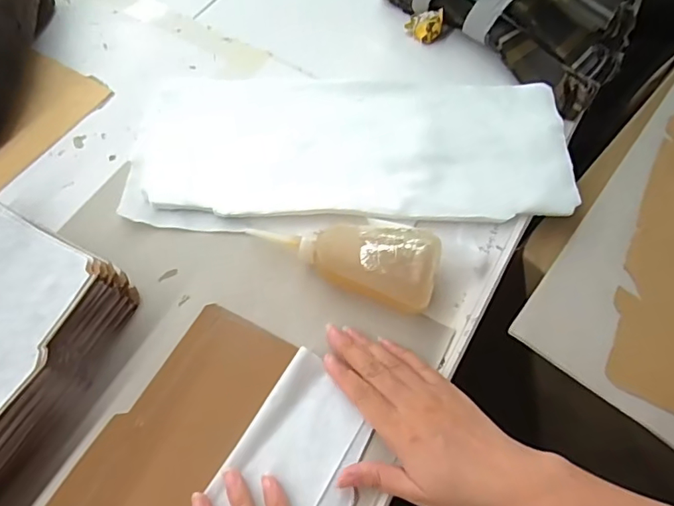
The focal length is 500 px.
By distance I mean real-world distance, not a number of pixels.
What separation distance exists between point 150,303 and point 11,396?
0.131 m

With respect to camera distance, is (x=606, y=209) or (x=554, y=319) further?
(x=606, y=209)

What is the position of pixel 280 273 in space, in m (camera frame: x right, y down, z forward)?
(-0.051, 0.018, 0.445)

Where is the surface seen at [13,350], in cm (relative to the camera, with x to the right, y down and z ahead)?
(-22.7, 6.8, 34.4)

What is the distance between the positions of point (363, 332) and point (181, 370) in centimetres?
15.6

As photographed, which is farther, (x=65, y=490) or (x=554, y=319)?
(x=554, y=319)

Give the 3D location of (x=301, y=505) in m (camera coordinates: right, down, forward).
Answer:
(-0.026, 0.184, 0.366)

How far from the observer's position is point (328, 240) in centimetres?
42.5

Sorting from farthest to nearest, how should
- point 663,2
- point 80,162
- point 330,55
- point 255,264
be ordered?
point 663,2, point 330,55, point 80,162, point 255,264

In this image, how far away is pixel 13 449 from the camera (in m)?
0.356

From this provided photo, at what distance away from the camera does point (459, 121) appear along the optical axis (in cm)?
53.0

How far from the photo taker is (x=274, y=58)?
58.7cm

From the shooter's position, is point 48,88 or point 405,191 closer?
point 405,191

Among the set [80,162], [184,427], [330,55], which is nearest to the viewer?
[184,427]

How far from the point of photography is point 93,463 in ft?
1.234

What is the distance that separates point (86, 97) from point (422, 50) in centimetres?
39.0

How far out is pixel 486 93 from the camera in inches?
21.84

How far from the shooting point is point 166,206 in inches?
18.59

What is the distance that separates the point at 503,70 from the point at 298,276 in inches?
13.66

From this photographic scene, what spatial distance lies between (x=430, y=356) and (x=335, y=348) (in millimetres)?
81

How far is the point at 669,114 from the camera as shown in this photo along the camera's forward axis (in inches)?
23.57

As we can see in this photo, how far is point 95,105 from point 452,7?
42.1 centimetres

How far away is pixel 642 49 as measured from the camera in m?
1.033
